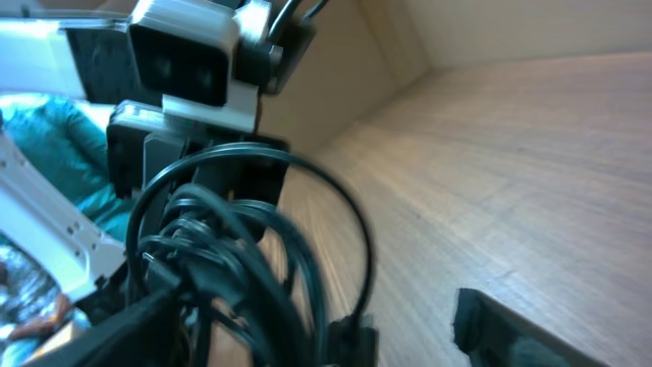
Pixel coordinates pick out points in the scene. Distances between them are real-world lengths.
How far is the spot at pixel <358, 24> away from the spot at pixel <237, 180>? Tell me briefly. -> Around 846 millimetres, point to point.
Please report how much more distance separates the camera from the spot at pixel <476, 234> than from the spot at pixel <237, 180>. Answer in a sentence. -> My estimate is 175 millimetres.
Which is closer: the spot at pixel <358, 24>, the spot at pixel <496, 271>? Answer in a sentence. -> The spot at pixel <496, 271> is closest.
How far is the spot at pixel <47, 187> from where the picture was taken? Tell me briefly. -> Somewhere near 365 millimetres.
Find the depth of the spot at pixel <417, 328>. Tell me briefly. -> Roughly 298 millimetres from the viewpoint.
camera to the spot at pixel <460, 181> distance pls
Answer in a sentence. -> Its depth is about 440 millimetres.
